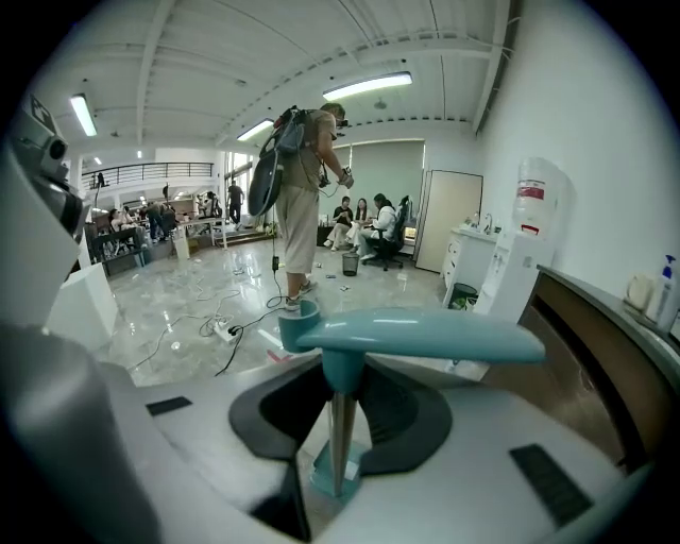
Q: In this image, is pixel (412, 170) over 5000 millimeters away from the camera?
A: Nope
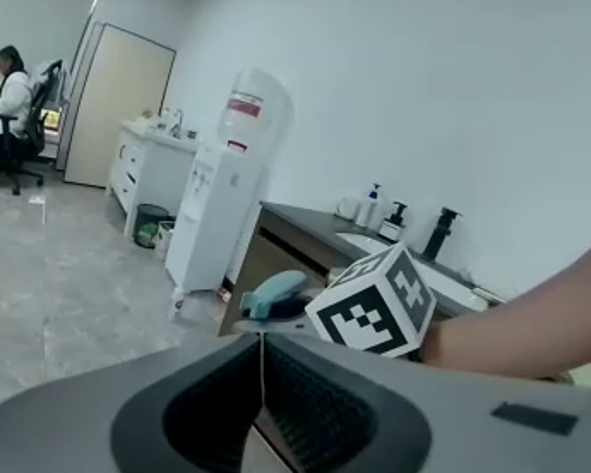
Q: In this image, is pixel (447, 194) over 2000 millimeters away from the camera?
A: Nope
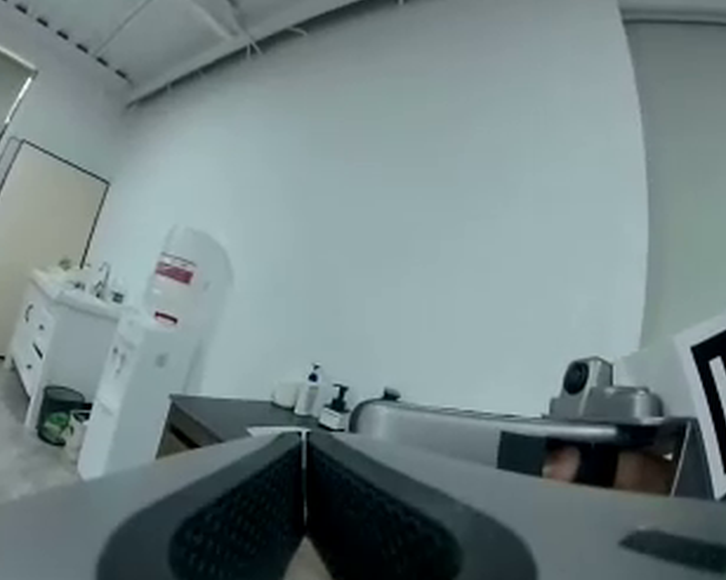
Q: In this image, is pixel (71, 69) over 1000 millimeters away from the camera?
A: Yep
